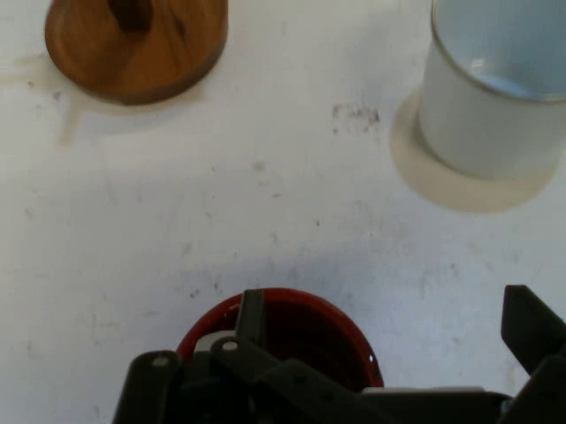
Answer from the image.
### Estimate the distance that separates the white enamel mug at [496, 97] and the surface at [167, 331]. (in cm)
23.6 centimeters

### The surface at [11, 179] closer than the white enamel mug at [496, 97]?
No

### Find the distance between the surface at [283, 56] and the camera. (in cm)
41.6 centimeters

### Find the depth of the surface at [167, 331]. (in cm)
34.1 centimeters

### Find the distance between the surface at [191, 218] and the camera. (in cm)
37.1 centimeters

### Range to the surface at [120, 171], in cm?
39.3 centimeters

